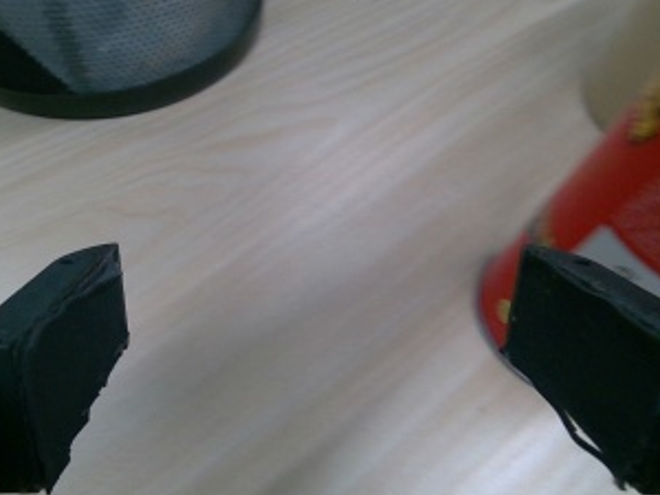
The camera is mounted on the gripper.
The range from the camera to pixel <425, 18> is 12.5 in.
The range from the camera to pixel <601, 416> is 3.1 in.
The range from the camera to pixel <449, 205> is 9.3 in.
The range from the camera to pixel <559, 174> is 10.1 in.
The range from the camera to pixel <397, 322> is 7.9 in.
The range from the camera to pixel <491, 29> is 12.5 in.
